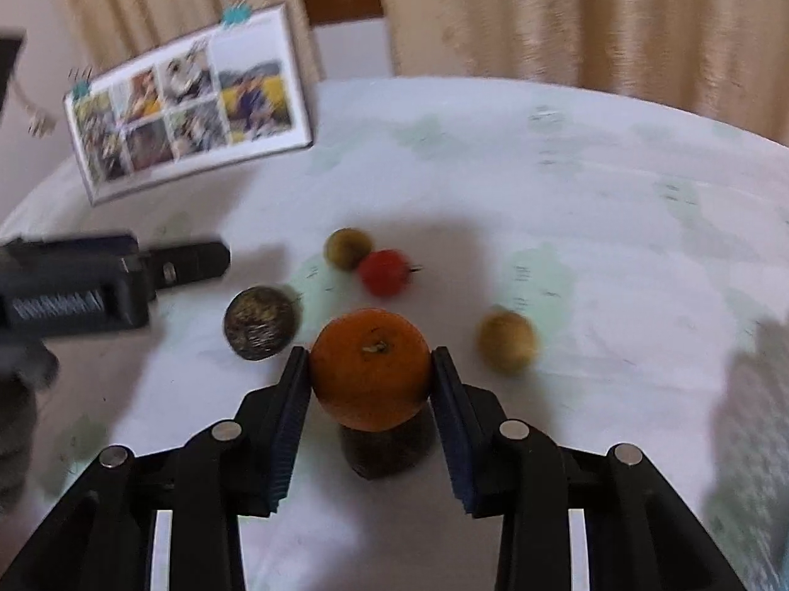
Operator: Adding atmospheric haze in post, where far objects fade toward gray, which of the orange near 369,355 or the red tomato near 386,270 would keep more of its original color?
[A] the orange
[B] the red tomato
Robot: A
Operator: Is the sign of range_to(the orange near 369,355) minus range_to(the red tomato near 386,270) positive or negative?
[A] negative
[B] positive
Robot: A
